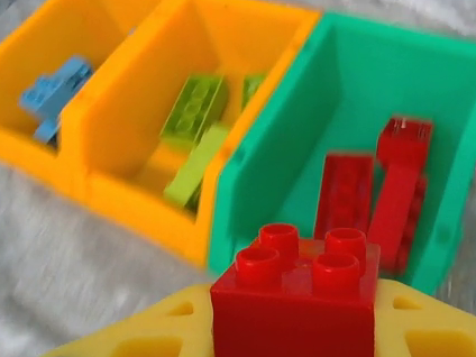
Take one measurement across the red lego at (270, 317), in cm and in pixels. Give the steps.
Physical size ~ 2.7 cm
Opposite edges: (213, 317), (373, 317)
Size in pixels = 373 - 213 = 160 px
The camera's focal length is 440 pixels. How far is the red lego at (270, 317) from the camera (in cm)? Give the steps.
Depth = focal length * physical size / size in pixels = 440 * 2.7 / 160 = 7.4 cm
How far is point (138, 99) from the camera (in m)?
0.324
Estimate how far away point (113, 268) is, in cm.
30.8
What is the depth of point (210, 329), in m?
0.072
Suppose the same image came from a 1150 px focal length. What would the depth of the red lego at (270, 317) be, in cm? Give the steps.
Depth = focal length * physical size / size in pixels = 1150 * 2.7 / 160 = 19.4 cm
